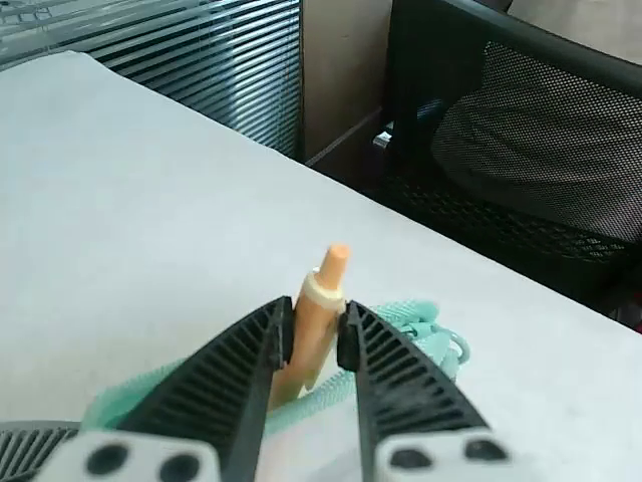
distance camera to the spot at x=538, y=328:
41.5 centimetres
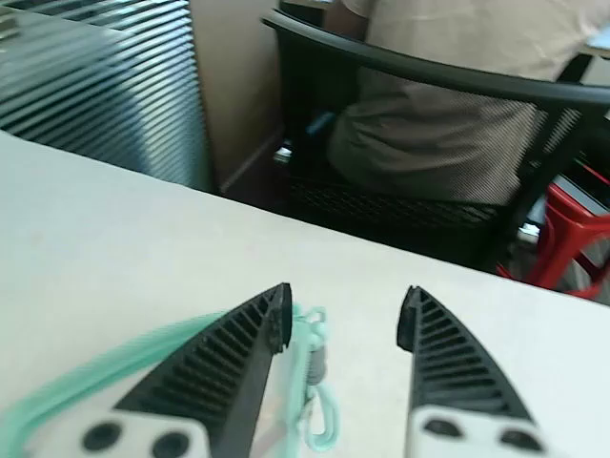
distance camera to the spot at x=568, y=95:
55.1 centimetres
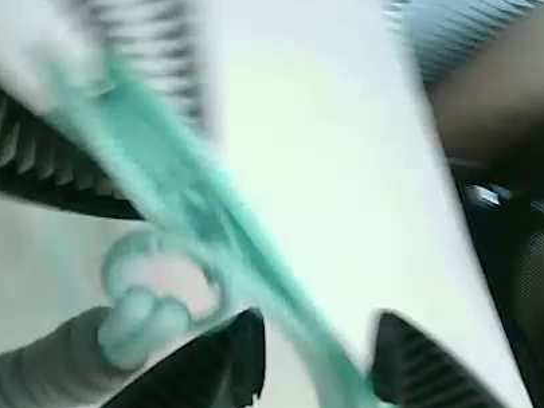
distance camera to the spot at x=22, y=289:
28.3 centimetres
